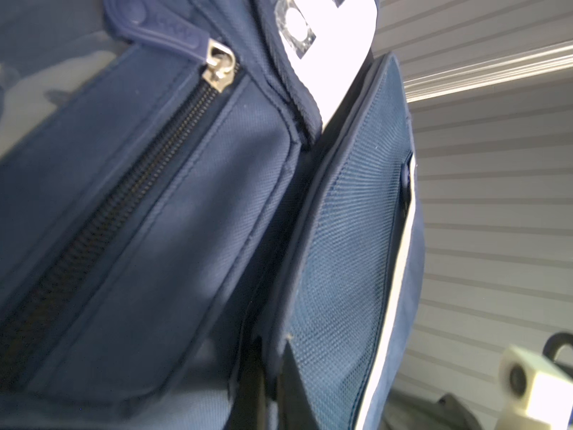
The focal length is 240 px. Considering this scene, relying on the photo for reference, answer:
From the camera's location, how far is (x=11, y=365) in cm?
5.5

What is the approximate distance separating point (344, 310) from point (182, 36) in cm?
12.9

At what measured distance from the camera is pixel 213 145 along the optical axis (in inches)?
3.18

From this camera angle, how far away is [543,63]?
0.534m

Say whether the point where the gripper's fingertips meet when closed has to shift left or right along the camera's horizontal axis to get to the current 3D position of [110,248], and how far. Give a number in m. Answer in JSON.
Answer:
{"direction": "left", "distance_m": 0.042}

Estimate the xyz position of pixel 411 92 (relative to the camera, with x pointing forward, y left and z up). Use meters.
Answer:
(0.658, -0.323, 0.299)

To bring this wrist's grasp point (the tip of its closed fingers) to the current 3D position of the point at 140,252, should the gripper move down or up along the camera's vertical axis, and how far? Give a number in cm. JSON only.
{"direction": "up", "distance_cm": 3.9}

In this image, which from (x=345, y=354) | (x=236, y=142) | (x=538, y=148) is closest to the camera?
(x=236, y=142)

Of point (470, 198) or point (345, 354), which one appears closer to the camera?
point (345, 354)

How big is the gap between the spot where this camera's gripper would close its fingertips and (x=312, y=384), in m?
0.031

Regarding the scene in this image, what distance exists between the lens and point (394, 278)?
0.565ft

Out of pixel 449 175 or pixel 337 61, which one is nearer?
pixel 337 61

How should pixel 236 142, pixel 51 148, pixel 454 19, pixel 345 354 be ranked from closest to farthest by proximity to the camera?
pixel 51 148 → pixel 236 142 → pixel 345 354 → pixel 454 19

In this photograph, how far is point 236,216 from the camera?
8.7cm

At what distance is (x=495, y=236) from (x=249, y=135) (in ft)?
2.116

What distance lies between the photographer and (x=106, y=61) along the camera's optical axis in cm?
6.2

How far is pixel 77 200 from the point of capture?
0.192 feet

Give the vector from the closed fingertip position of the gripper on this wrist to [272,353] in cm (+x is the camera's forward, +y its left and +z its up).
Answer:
(-1.8, -0.3, 0.8)

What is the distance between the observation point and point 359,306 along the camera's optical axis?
14.0cm

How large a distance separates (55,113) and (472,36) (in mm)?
704

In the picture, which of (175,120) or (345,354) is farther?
(345,354)

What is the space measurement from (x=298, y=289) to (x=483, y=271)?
0.618m

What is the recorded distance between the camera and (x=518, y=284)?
51.7 cm

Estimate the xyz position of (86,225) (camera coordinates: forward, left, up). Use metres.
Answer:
(0.060, 0.054, -0.003)

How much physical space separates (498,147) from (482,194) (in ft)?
0.326

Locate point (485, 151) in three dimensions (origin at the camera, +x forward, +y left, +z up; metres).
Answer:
(0.576, -0.440, 0.134)

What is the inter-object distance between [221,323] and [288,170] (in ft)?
0.205
